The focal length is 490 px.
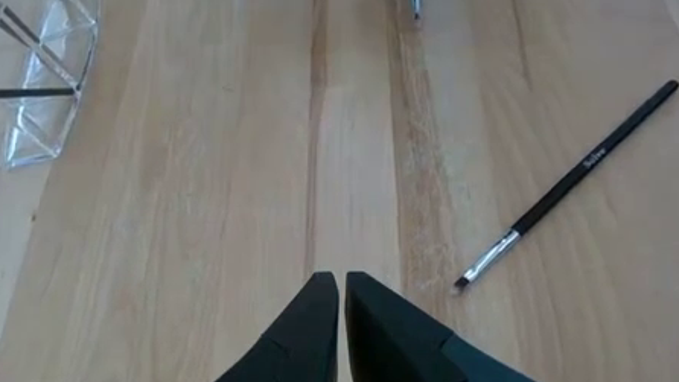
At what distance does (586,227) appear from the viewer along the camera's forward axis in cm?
22.3

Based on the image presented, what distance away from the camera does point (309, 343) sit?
7.1 centimetres

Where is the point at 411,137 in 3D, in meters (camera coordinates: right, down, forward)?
(0.037, -0.028, 0.264)

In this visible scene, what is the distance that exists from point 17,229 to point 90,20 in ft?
0.61

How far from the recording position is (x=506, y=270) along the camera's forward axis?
8.74 inches

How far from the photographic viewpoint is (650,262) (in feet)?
0.69

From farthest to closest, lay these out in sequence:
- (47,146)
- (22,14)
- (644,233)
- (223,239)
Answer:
(22,14), (47,146), (223,239), (644,233)

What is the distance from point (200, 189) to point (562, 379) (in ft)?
0.66

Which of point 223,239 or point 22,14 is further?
point 22,14

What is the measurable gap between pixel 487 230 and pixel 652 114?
0.09 metres

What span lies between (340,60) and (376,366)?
0.798ft

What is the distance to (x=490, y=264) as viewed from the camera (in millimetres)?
224

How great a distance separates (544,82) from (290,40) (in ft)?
0.50

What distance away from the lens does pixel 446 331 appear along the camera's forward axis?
0.255 ft

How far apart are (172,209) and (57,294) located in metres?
0.08

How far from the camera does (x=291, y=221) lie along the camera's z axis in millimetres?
257

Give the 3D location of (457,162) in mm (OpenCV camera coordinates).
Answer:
(57, -14, 251)

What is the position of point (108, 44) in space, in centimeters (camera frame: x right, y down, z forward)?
(-17.8, -11.3, 36.5)

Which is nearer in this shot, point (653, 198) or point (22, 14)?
point (653, 198)

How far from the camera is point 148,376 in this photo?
0.23 meters

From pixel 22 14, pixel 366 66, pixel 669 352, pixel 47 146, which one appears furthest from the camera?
pixel 22 14

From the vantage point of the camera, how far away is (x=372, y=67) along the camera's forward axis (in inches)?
11.49

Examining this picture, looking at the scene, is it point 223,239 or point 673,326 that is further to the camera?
point 223,239
